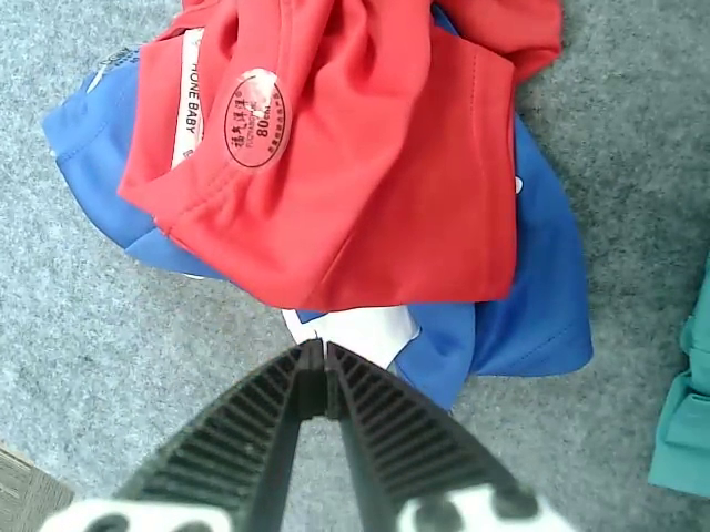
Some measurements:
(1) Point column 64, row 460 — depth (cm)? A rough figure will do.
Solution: 31
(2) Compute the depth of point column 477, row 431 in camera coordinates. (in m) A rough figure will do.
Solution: 0.27
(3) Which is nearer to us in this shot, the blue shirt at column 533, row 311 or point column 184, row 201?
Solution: point column 184, row 201
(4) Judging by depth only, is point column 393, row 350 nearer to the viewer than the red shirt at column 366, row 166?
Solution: no
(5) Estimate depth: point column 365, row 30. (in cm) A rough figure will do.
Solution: 19
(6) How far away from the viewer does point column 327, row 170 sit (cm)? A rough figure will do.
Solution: 18
